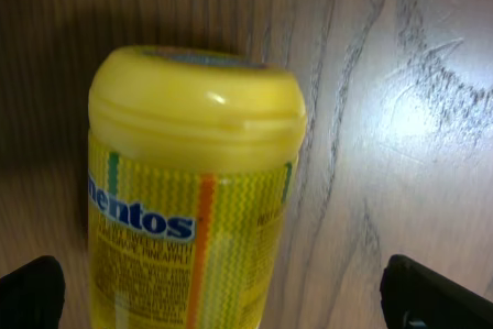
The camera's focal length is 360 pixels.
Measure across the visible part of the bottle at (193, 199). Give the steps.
Actual size: about 5.0 cm
Edge pixels: (89, 199), (286, 199)
Apparent size = 286 - 89 = 197 px
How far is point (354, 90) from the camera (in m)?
0.124
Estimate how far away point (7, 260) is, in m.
0.156
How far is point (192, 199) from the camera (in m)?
0.078
